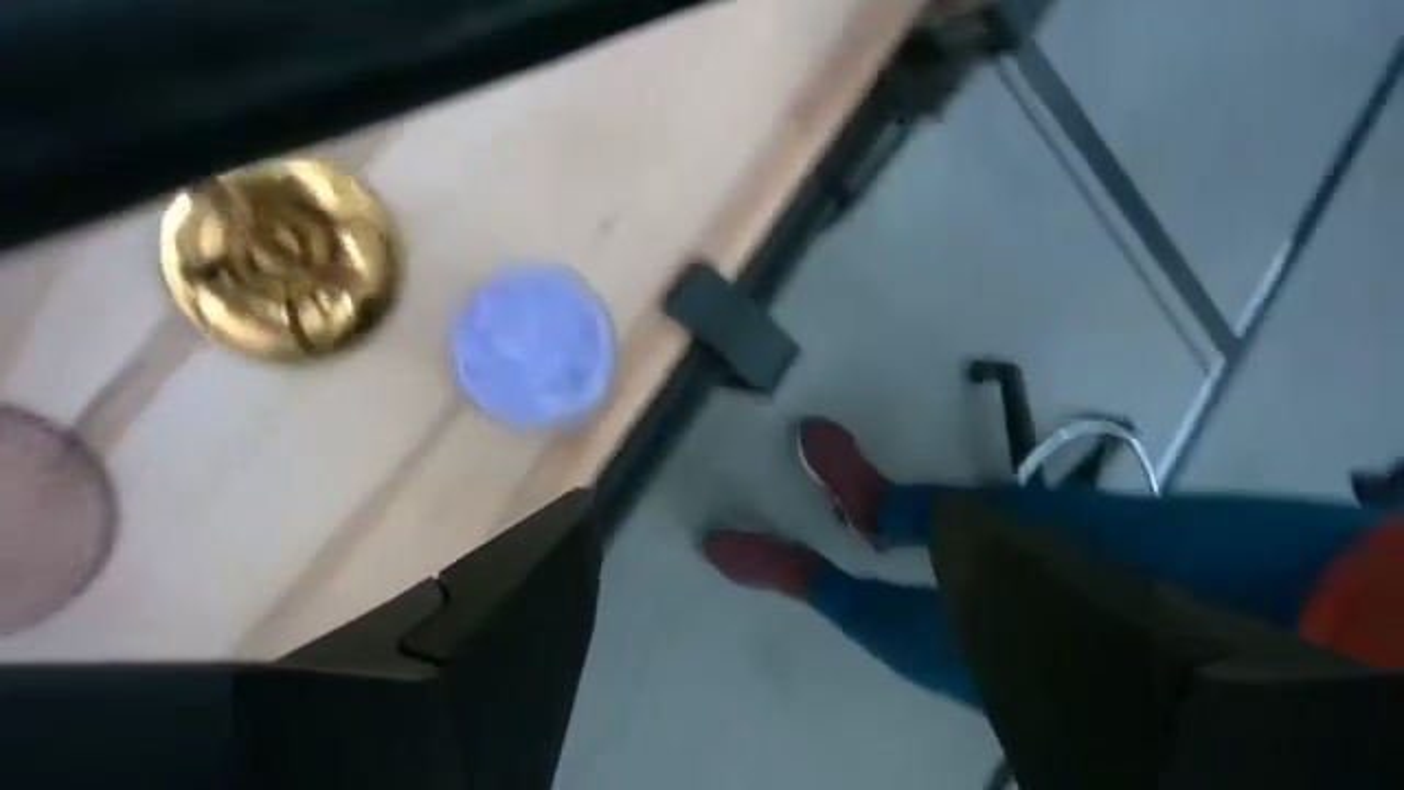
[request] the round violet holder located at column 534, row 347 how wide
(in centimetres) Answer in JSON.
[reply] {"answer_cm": 5.0}
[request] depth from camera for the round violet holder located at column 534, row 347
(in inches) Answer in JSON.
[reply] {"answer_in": 8.7}
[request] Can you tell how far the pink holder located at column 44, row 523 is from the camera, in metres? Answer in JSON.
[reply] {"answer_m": 0.202}
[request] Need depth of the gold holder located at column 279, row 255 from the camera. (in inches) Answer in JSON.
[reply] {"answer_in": 8.3}
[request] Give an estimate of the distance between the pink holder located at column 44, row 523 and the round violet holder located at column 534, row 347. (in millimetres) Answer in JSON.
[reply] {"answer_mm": 147}
